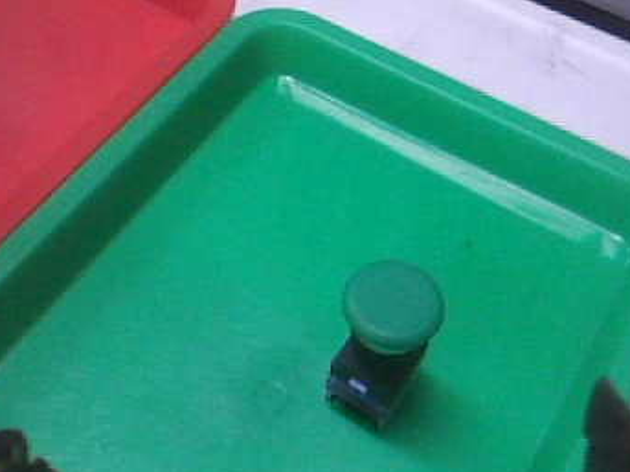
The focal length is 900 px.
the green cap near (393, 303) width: 3.7 centimetres
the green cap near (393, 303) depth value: 33.4 centimetres
